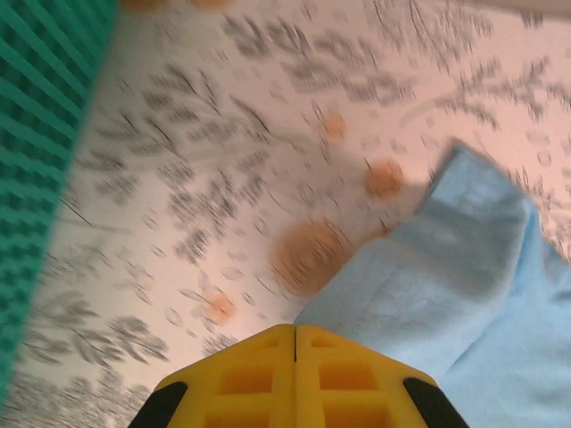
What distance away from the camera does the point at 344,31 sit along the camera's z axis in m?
0.188

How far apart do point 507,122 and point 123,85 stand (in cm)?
20.6

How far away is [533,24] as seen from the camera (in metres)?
0.186

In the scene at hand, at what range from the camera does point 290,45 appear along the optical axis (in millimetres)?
187

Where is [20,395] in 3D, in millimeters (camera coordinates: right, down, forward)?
(-134, 90, 172)

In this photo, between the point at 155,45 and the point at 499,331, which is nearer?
the point at 499,331

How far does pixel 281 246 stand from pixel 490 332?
0.109 meters

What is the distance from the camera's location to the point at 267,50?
18.7 centimetres

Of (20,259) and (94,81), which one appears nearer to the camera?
(20,259)

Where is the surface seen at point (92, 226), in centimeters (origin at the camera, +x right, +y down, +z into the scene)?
(-10.2, 0.6, 18.0)

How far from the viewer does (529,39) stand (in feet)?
0.606

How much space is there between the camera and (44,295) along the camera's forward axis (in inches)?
6.95

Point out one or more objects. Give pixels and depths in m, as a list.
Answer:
- light-blue t-shirt (464, 294): 0.162 m

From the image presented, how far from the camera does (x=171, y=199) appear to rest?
0.180 meters

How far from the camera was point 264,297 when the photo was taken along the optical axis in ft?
0.571

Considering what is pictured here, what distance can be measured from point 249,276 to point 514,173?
0.146 m
